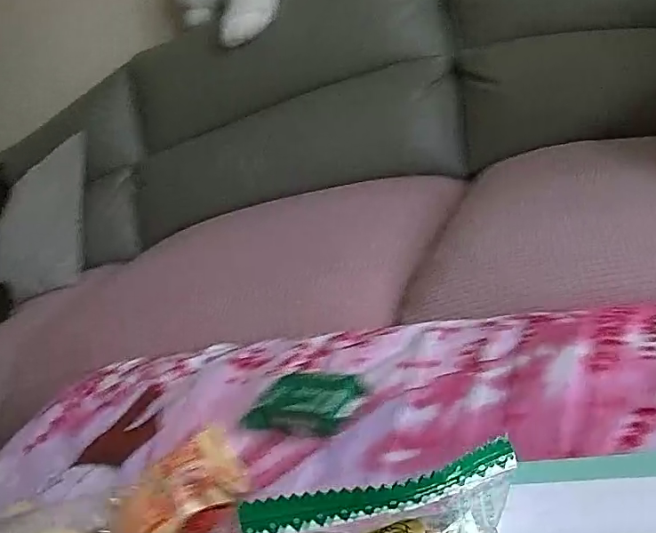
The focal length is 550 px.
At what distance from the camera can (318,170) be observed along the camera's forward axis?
1.04m

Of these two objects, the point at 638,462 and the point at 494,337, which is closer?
the point at 638,462

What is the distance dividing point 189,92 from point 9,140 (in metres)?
0.90

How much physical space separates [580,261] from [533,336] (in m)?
0.12

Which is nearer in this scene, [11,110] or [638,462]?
[638,462]

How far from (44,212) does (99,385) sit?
3.059 ft

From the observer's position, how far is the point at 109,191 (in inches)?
51.55

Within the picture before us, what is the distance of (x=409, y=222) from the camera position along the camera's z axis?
765 mm

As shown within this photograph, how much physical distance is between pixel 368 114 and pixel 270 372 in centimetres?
69.9

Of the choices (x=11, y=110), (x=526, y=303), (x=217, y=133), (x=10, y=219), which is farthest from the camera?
(x=11, y=110)

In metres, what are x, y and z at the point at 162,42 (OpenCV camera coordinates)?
(-0.462, -0.644, 1.385)

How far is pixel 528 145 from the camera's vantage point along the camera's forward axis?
2.900ft

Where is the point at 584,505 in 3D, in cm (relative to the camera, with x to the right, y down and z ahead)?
(11.5, 10.3, 20.8)

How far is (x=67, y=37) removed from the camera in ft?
4.80

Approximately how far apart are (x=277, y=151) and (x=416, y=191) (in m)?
0.33

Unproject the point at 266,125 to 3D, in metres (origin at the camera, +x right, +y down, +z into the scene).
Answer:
(-0.131, -0.296, 1.109)

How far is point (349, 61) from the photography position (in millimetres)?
1041

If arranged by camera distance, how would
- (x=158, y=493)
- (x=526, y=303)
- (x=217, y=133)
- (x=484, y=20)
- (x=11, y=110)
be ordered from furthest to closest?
1. (x=11, y=110)
2. (x=217, y=133)
3. (x=484, y=20)
4. (x=526, y=303)
5. (x=158, y=493)

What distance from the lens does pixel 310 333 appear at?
0.53 metres

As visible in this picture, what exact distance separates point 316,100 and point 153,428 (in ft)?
2.65

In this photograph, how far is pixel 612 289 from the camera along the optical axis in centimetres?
38.8

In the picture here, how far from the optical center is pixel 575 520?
0.21 metres

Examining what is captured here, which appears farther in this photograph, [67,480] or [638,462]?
[67,480]
